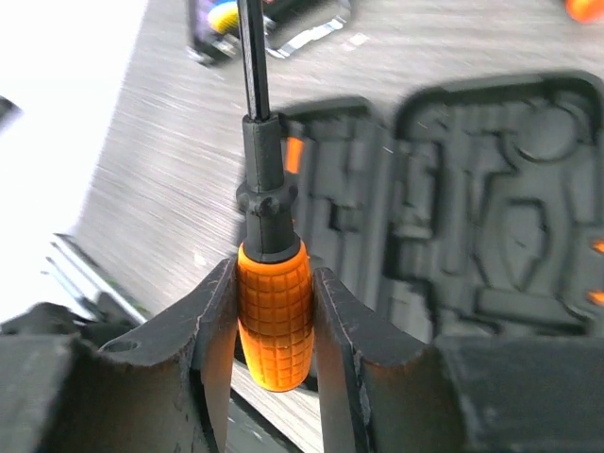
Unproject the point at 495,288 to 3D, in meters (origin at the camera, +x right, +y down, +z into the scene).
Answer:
(0.134, 0.043, 0.287)

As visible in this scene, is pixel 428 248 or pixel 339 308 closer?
pixel 339 308

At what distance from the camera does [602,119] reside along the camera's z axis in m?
0.252

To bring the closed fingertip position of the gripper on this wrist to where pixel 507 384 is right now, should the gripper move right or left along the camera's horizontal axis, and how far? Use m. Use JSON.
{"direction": "right", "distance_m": 0.026}

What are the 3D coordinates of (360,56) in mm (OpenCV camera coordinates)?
(55, -162, 390)

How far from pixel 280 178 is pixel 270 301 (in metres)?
0.040

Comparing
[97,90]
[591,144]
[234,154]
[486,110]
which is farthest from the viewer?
[97,90]

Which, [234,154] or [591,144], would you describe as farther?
[234,154]

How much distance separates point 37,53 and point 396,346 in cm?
73.7

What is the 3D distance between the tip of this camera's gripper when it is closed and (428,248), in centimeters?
20.3

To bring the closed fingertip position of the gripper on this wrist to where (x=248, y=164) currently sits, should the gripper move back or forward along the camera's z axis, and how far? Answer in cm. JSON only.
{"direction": "back", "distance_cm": 3.7}

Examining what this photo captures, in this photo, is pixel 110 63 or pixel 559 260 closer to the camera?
pixel 559 260

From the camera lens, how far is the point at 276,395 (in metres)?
0.395

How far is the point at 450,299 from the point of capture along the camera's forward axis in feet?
0.996

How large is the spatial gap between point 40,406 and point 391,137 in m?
0.320

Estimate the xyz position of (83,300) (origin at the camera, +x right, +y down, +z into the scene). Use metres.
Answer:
(-0.343, 0.116, 0.622)

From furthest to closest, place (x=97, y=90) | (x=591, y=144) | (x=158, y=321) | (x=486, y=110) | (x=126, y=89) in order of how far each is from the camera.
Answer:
(x=97, y=90) > (x=126, y=89) > (x=486, y=110) > (x=591, y=144) > (x=158, y=321)

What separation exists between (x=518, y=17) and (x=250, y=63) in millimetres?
296

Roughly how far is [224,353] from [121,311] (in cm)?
52.8

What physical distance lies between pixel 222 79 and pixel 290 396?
14.74 inches

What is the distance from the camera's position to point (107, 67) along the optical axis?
0.691m

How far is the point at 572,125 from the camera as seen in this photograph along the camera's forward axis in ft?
0.876

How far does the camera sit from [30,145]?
2.097 feet

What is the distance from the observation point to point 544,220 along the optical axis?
27.0cm

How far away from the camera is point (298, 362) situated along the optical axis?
14.6 centimetres

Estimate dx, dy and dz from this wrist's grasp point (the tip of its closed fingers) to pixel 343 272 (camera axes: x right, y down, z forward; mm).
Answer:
(43, 21, 194)

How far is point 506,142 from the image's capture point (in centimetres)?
29.4
